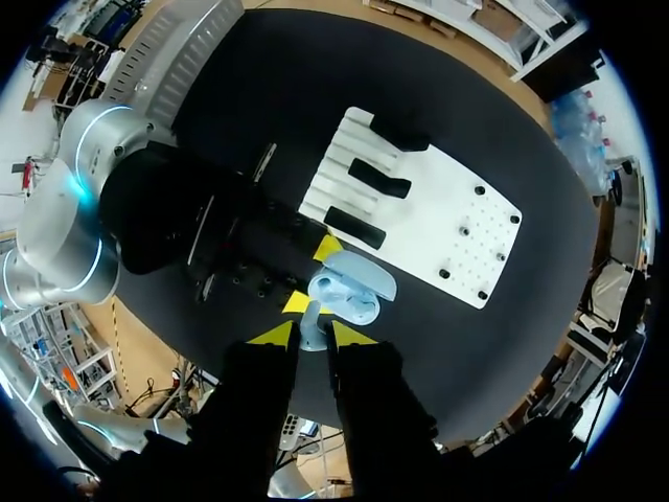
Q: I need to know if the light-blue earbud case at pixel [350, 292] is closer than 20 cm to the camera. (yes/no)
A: Yes
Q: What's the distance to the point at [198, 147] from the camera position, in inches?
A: 10.6 in
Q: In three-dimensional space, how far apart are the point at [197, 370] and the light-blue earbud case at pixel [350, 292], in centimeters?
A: 106.5 cm
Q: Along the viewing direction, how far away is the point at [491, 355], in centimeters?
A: 26.4 cm
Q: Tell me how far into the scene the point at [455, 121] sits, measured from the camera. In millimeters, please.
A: 226 mm
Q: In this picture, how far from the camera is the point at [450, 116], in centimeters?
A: 22.6 cm
